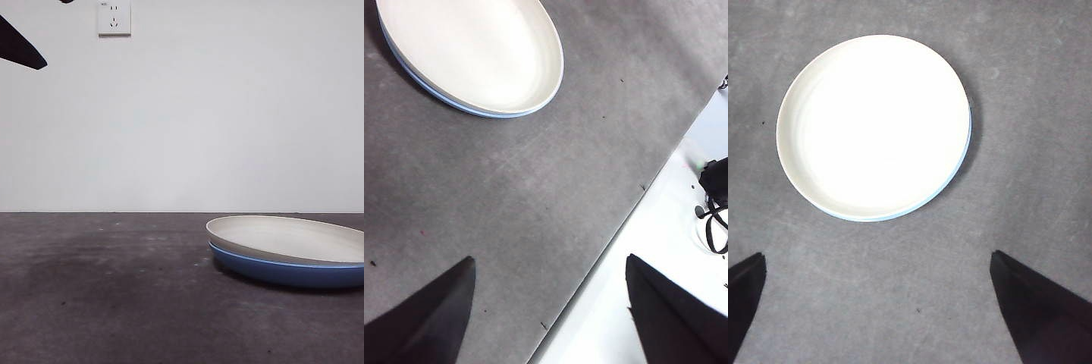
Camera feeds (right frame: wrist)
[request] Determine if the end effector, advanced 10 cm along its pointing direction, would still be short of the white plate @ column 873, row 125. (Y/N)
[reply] Y
